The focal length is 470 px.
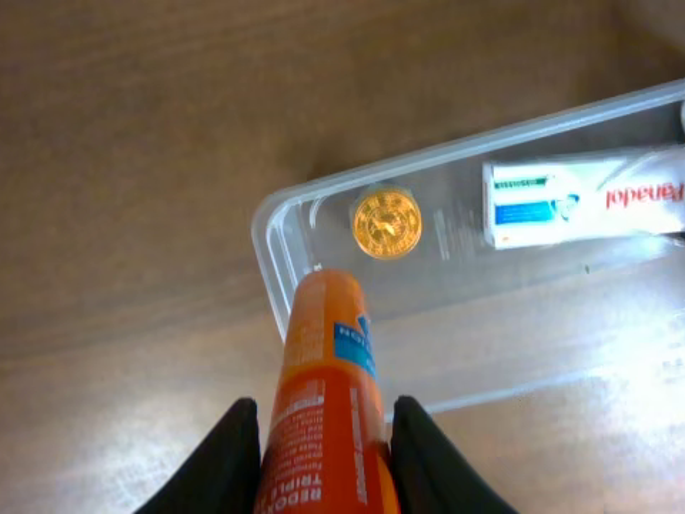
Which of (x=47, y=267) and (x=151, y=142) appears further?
(x=47, y=267)

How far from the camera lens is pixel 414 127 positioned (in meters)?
0.306

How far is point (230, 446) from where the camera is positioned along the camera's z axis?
7.2 centimetres

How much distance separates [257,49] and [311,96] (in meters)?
0.045

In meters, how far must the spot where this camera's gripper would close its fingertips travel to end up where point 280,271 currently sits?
0.139

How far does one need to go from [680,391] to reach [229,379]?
348mm

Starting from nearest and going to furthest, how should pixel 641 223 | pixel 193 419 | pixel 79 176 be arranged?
pixel 641 223 < pixel 79 176 < pixel 193 419

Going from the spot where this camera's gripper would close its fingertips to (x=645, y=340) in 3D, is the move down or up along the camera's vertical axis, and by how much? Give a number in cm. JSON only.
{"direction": "down", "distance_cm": 2.8}

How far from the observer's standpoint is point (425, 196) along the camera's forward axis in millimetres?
317

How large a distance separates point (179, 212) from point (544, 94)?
0.255m

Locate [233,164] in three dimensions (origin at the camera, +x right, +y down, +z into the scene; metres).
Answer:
(-0.074, -0.062, 0.311)

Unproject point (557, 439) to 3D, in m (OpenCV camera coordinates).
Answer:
(0.171, 0.145, 0.371)

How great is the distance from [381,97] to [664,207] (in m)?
0.188

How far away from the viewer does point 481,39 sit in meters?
0.292

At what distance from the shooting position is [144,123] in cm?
30.3

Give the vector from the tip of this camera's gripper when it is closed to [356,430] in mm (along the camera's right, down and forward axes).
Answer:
(6, 2, 1)

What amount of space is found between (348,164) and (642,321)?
24.6 cm

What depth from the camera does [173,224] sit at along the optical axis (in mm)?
321

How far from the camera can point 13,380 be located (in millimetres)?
351

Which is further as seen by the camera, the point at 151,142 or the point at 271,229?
the point at 151,142

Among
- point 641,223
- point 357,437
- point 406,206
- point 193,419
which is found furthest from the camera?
point 193,419

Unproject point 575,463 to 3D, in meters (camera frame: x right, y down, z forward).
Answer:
(0.189, 0.167, 0.377)

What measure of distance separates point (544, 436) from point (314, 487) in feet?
1.142

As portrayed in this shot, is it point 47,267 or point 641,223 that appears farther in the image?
point 47,267

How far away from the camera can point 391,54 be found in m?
0.294

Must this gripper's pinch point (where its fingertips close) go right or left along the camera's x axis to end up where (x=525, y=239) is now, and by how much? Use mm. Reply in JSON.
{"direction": "right", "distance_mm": 119}

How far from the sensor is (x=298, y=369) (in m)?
0.119
